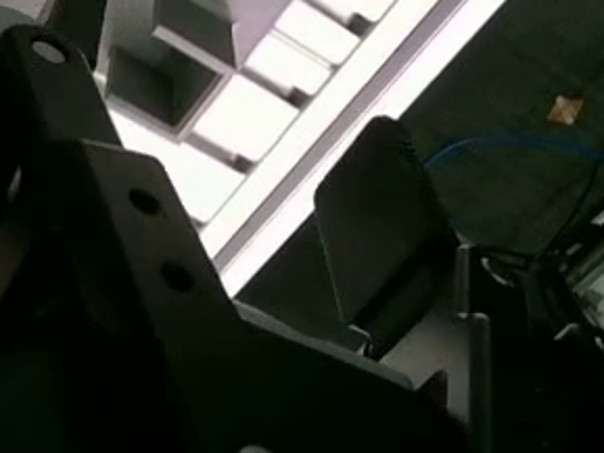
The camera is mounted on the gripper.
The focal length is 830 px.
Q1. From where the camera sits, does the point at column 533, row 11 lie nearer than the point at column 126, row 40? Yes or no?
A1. No

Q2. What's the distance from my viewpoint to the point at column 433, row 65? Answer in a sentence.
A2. The camera is 34.5 centimeters from the point at column 433, row 65.

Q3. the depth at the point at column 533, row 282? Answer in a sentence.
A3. It's about 13.2 centimeters away.

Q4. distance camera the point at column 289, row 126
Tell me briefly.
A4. Estimated at 35.7 centimeters.

